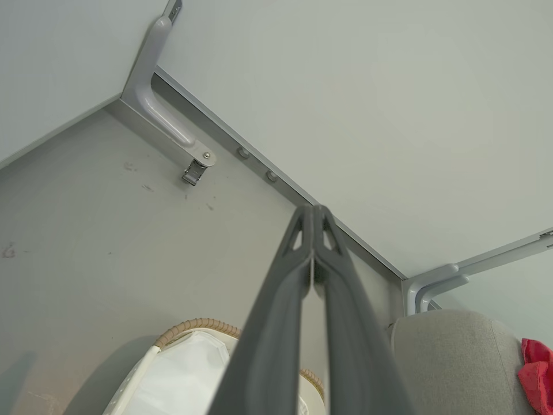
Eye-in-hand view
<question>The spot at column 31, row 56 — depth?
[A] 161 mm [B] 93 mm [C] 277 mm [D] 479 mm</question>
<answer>C</answer>
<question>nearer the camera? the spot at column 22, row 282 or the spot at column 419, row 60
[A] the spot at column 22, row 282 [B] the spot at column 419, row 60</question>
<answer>A</answer>
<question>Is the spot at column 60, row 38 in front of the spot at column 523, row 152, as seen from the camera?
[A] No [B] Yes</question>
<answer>B</answer>
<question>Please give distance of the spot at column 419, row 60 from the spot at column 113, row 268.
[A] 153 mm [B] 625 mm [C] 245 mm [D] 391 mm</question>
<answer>B</answer>
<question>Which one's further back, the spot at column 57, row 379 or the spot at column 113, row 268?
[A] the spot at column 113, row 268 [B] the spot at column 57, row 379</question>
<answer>A</answer>
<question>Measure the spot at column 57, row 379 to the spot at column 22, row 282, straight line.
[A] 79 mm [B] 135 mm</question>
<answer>B</answer>
